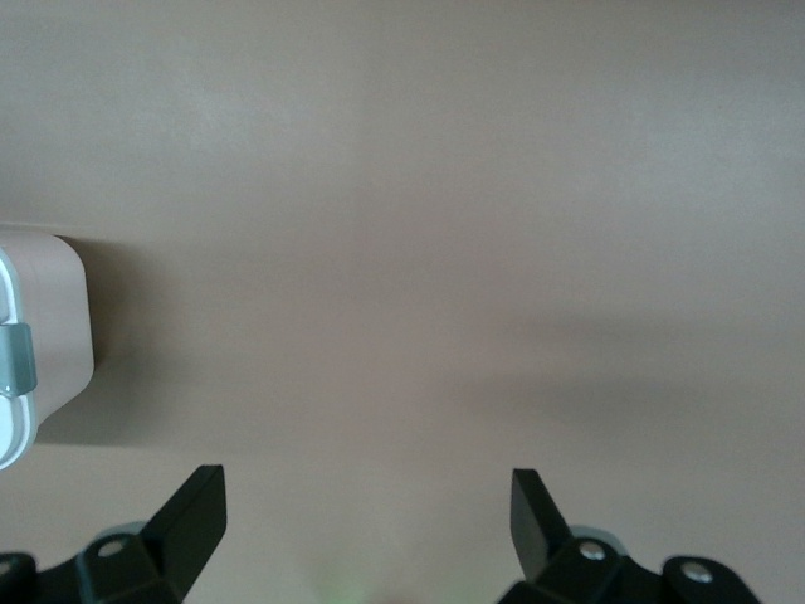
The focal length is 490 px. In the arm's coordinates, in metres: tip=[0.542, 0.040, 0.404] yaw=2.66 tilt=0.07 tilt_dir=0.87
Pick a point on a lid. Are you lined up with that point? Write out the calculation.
Lid: at (18, 368)
Where the gripper would land: (398, 290)
Gap right in the picture ≈ -0.331 m
Gap up in the picture ≈ -0.041 m
Picture right, in the arm's axes = (cos(yaw), sin(yaw)) = (cos(2.66), sin(2.66)) = (-0.886, 0.463)
Picture up, in the arm's axes = (-sin(yaw), cos(yaw)) = (-0.463, -0.886)
Move = gap right * picture right + gap up * picture up = -0.331 * (-0.886, 0.463) + (-0.041) * (-0.463, -0.886) = (0.312, -0.117) m
New position = tip + move = (0.542, 0.040) + (0.312, -0.117) = (0.854, -0.077) m
Distance to move = sqrt(0.312^2 + (-0.117)^2) = 0.333 m
Lined up (within 0.02 m)? 0.333 >= 0.02, so no
